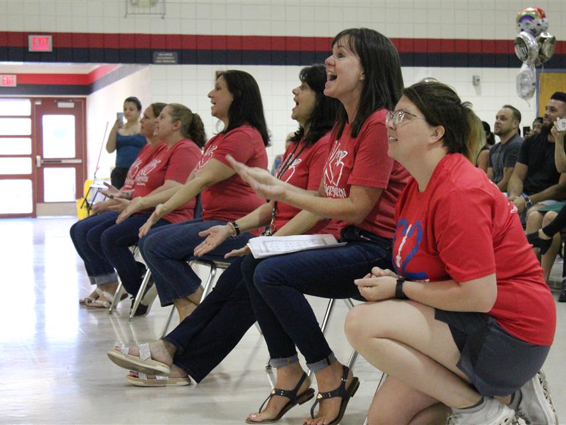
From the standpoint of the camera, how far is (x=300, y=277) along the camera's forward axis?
2367 millimetres

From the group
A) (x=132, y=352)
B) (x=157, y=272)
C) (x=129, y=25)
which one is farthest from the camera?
(x=129, y=25)

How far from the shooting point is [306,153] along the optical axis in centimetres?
290

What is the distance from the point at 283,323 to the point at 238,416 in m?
0.41

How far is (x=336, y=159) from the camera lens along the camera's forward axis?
8.26 feet

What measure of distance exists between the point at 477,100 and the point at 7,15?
5852 millimetres

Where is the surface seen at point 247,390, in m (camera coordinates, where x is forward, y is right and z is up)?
(2.94, -0.13, -0.67)

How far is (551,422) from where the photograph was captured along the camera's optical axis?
6.44 feet

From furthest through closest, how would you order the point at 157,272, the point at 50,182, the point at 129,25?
the point at 50,182
the point at 129,25
the point at 157,272

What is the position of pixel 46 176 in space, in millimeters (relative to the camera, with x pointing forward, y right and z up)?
(15426, -4668, 710)

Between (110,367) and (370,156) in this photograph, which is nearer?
(370,156)

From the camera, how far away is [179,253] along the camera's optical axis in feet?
11.4

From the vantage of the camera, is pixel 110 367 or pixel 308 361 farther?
pixel 110 367

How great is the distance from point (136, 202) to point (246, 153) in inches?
34.7

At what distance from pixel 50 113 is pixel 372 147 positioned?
1401 cm

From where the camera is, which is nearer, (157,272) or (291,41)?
(157,272)

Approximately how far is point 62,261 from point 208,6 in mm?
3830

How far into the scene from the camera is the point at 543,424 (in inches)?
77.2

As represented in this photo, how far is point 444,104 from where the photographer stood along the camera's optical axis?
1974mm

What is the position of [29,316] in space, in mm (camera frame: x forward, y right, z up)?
(4523, -1468, -602)

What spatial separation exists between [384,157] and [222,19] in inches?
297

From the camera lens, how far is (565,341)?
3708mm

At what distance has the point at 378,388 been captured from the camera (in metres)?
2.11
